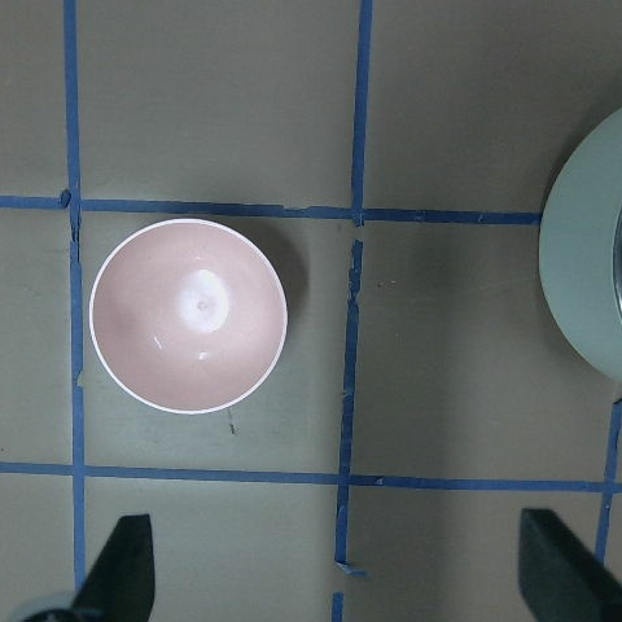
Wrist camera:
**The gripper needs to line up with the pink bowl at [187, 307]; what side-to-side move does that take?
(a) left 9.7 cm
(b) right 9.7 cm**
a

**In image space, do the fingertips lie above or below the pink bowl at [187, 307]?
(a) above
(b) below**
b

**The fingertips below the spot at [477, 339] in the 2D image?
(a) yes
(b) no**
a

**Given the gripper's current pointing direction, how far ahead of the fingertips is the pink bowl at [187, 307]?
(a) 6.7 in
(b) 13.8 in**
b

